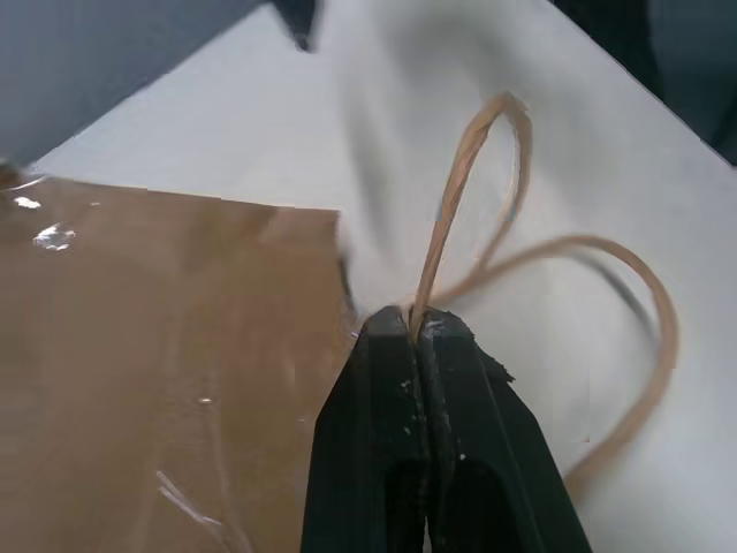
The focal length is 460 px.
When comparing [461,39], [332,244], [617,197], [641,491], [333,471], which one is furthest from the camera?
[461,39]

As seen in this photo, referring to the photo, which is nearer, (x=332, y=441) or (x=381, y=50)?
(x=332, y=441)

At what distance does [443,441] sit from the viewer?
0.06 m

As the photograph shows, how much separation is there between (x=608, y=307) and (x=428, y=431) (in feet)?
0.28

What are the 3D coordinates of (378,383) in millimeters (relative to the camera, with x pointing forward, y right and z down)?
(68, 2, 16)

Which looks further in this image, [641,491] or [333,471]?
[641,491]

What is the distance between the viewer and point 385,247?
180mm

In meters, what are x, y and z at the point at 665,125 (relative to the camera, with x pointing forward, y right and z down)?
(0.152, 0.101, -0.052)

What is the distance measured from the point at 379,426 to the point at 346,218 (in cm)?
15.0

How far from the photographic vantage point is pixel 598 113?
168mm

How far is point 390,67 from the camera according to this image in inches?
10.37

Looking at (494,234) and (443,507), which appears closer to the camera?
(443,507)

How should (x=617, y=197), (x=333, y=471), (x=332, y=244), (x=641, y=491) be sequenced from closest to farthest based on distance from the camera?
1. (x=333, y=471)
2. (x=641, y=491)
3. (x=617, y=197)
4. (x=332, y=244)

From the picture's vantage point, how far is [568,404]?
0.382ft

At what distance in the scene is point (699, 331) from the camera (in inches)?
4.40

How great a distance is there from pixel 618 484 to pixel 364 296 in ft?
0.32

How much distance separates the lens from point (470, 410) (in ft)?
0.21

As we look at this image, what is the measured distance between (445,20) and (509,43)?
6.0 cm

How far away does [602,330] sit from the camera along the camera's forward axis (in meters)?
0.12

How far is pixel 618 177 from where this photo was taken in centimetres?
14.7

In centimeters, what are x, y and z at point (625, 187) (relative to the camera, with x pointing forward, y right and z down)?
(14.4, 8.3, -3.0)

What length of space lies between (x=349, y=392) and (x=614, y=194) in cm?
12.0

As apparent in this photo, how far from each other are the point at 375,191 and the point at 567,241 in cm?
9.0
